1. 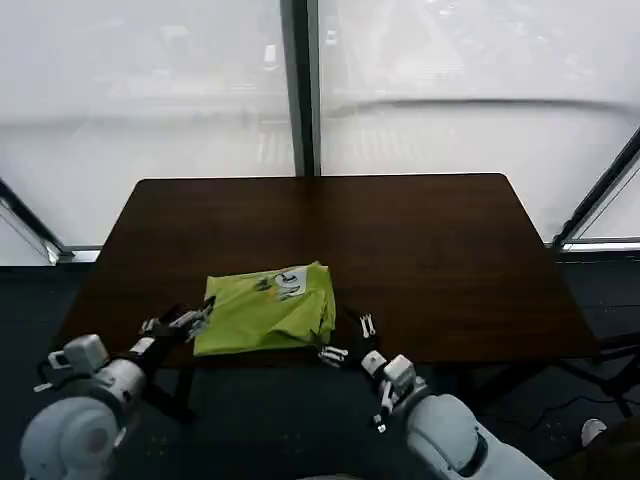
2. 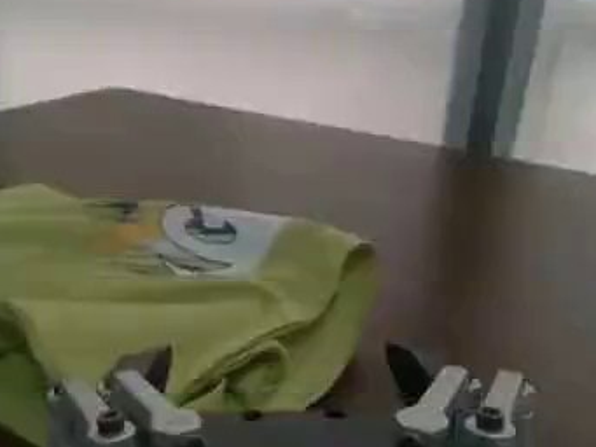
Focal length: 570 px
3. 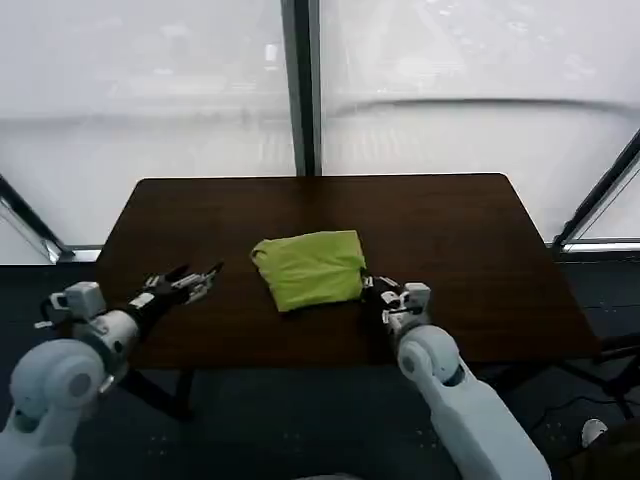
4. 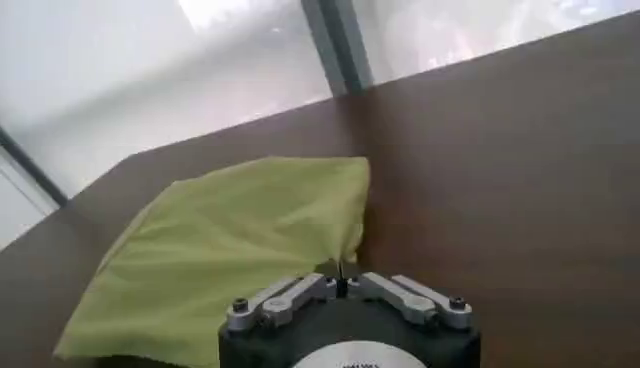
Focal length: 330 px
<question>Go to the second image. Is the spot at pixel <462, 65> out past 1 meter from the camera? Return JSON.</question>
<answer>{"value": false}</answer>
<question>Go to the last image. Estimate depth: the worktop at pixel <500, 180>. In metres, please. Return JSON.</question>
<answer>{"value_m": 0.255}</answer>
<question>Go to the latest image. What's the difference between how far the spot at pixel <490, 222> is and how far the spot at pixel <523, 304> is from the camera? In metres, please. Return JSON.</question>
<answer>{"value_m": 0.054}</answer>
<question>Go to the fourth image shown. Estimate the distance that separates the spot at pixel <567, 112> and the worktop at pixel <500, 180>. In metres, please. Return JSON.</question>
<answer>{"value_m": 0.115}</answer>
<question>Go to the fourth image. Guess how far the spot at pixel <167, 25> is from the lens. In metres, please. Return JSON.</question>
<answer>{"value_m": 0.754}</answer>
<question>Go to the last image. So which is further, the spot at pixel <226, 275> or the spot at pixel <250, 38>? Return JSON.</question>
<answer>{"value": "spot at pixel <250, 38>"}</answer>
